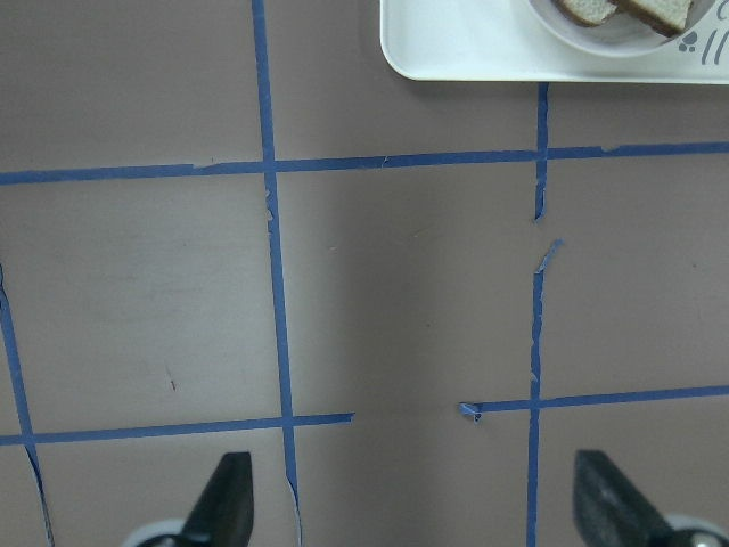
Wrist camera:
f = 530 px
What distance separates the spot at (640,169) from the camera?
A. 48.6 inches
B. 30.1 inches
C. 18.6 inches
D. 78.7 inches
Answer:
C
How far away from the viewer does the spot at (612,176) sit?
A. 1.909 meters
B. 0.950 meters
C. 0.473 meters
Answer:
C
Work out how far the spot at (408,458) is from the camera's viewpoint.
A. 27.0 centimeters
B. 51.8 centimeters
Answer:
B
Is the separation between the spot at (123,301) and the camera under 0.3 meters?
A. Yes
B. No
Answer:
B
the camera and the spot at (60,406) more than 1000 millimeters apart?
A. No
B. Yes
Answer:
A
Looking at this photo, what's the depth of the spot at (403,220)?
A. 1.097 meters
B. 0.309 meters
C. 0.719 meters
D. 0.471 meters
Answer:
D
